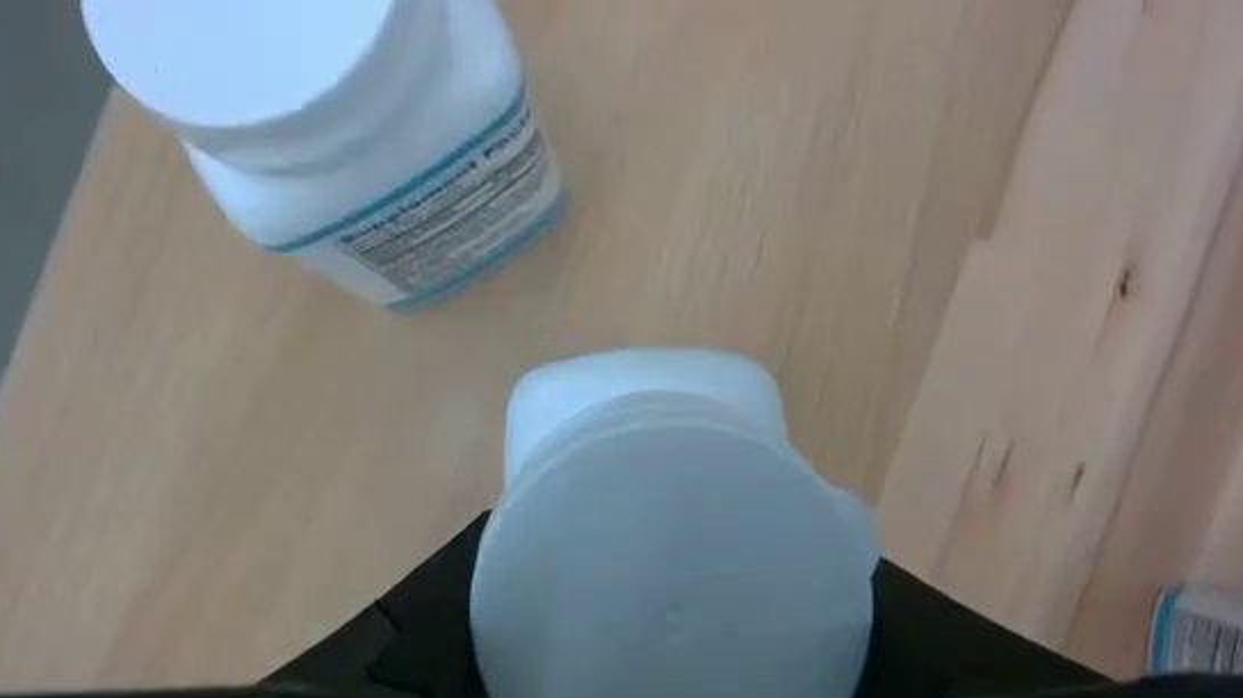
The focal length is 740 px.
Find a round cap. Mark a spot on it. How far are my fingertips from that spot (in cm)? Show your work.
Where the fingertips would meet: at (632, 548), depth ≈ 11.0 cm
Round cap: at (671, 589), depth ≈ 7.1 cm
Ahead = object depth - fingertip depth = 7.1 - 11.0 = -3.9 cm
Right of the fingertips ≈ 0.0 cm
Down from the fingertips ≈ -0.3 cm
Straight-line distance = √(ahead² + right² + down²) = √((-3.9)² + 0.0² + (-0.3)²) = 3.9 cm
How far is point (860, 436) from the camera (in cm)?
28.4
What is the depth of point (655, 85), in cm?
29.9
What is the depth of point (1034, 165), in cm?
28.0
